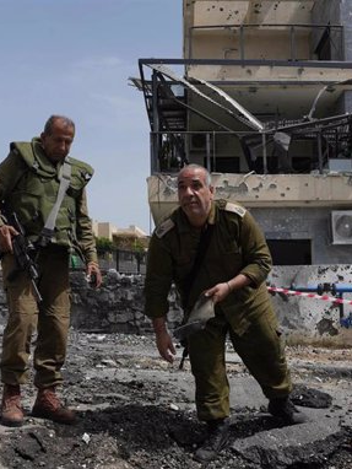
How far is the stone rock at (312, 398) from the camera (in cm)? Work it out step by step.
Opposite edges: (291, 393), (332, 400)
Actual size ≈ 34.7 cm
Size in pixels = √((332 − 291)² + (400 − 393)²) = 42 px
Focal length ≈ 570 px
Distance = focal length × actual size ÷ size in pixels = 570 × 34.7 ÷ 42 = 470.9 cm
